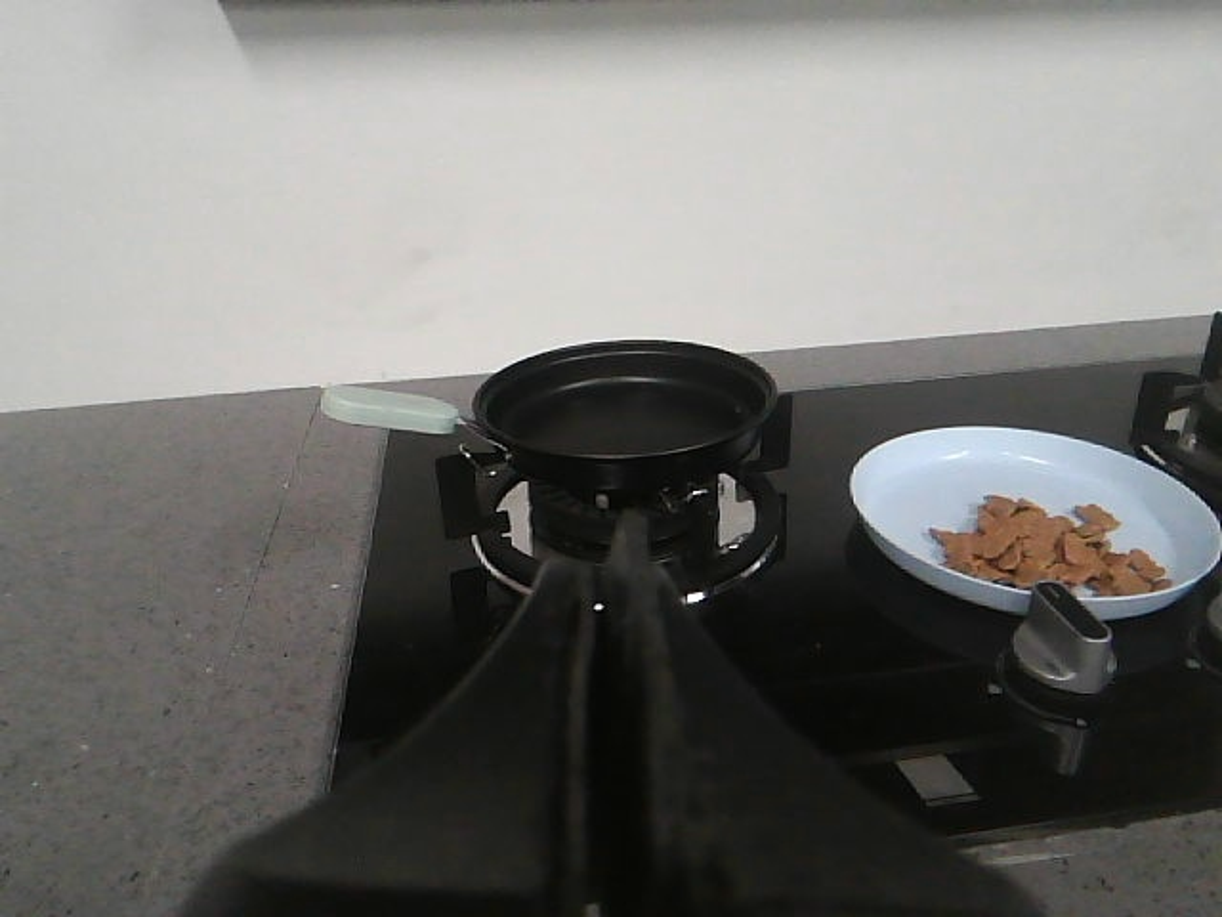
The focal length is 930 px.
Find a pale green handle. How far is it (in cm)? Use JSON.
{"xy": [358, 405], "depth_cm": 43.1}
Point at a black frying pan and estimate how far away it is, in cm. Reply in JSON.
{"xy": [613, 415], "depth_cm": 55.0}
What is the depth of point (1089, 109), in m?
0.77
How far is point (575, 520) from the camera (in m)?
0.49
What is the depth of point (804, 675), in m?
0.42
